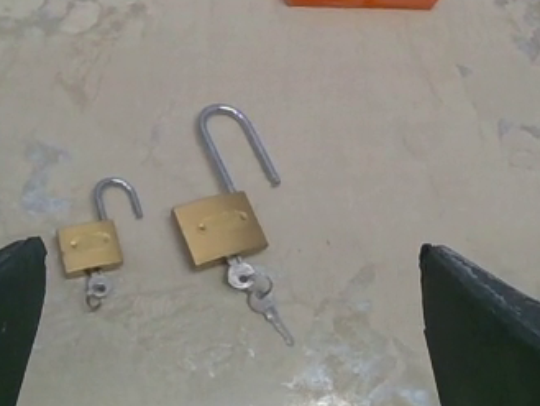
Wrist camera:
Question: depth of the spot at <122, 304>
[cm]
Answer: 40.9 cm

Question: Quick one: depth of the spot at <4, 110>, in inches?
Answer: 17.6 in

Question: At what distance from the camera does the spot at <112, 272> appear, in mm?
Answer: 418 mm

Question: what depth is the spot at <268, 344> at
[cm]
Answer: 42.9 cm

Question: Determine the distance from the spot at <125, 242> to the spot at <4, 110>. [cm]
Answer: 13.0 cm

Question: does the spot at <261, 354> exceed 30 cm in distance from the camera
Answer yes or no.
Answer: yes

